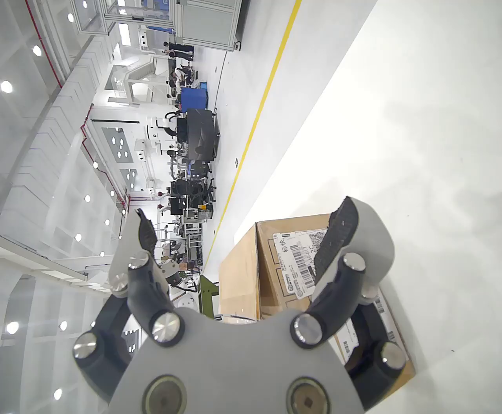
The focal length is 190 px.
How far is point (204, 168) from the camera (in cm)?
426.1
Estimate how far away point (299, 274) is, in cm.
23.7
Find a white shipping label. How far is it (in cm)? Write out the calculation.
Pixel: (298, 258)
Opposite edges: (299, 231), (304, 297)
Size in pixels = √((304 − 299)² + (297 − 231)²) = 66 px
True size ≈ 8.5 cm
Distance = focal length × true size / size in pixels = 190 × 8.5 / 66 = 24.5 cm
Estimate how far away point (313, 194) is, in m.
0.371
